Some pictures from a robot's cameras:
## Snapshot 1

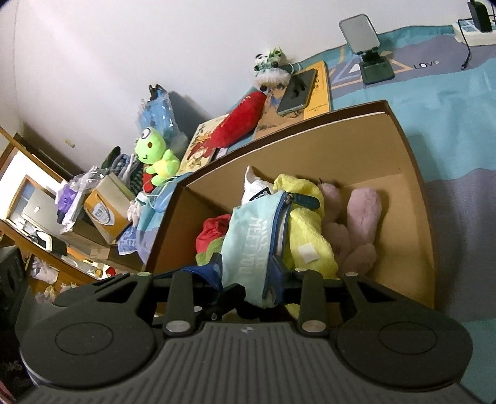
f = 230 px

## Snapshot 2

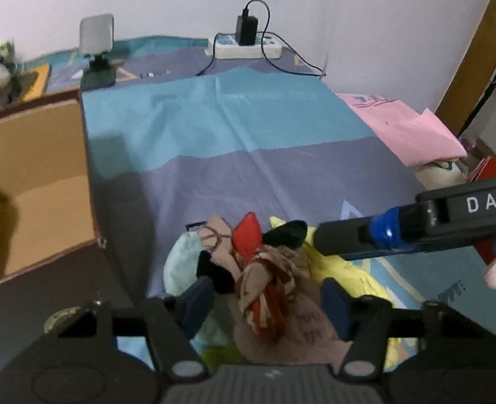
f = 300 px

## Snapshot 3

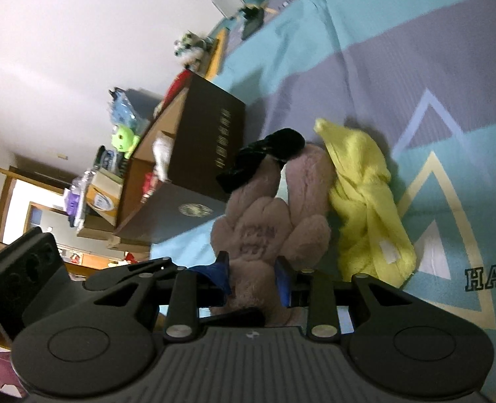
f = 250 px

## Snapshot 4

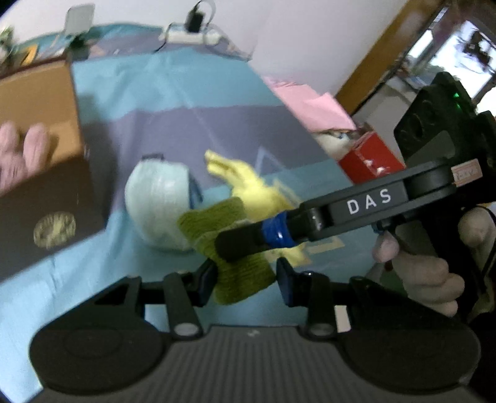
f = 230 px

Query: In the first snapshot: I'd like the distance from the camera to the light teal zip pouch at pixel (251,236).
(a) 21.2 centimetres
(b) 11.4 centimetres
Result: a
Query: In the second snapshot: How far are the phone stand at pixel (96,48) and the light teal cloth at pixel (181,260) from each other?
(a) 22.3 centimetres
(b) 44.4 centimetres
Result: b
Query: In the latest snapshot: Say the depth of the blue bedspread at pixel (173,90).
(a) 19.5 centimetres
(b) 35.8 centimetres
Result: b
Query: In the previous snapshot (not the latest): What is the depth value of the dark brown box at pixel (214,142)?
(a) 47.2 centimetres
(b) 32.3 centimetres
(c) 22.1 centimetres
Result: b
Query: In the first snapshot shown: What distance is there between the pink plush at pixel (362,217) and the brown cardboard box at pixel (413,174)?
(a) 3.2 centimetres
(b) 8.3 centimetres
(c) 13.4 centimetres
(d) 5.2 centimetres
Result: b
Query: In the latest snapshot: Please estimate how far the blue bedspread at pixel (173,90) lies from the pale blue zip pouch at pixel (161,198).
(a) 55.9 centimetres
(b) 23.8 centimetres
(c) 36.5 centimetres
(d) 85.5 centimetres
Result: b
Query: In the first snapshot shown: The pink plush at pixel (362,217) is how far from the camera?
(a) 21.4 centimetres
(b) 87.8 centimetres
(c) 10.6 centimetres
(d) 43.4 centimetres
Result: a
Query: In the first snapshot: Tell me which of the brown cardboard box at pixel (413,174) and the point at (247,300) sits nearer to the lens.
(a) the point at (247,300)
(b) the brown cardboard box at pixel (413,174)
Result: b
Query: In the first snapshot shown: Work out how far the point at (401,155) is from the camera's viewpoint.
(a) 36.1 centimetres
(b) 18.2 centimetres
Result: b
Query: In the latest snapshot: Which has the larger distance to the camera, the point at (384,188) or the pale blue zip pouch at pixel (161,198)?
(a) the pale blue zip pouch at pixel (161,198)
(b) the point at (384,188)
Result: a
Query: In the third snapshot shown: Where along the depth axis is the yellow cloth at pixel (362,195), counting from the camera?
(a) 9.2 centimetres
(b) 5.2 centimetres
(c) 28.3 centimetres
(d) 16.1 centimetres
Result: d
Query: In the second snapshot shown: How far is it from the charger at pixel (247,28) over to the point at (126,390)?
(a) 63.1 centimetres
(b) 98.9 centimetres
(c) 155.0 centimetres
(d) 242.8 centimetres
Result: a
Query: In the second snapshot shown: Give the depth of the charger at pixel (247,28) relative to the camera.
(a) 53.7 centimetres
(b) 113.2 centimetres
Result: a
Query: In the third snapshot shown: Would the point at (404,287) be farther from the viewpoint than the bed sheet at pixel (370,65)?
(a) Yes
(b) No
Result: b
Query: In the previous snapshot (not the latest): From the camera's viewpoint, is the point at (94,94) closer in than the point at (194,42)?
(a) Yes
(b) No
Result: b
